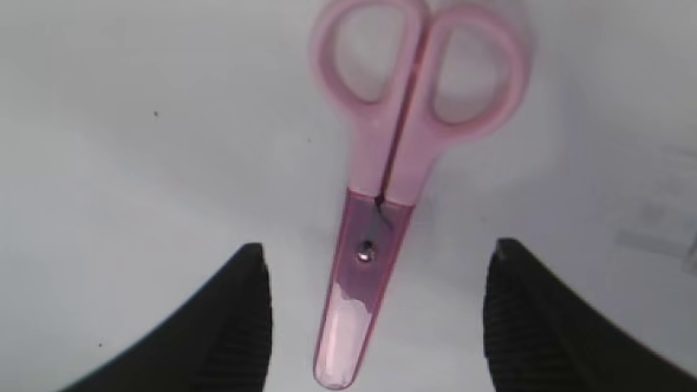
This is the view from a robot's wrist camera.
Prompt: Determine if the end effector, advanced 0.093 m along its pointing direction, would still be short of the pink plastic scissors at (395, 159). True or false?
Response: false

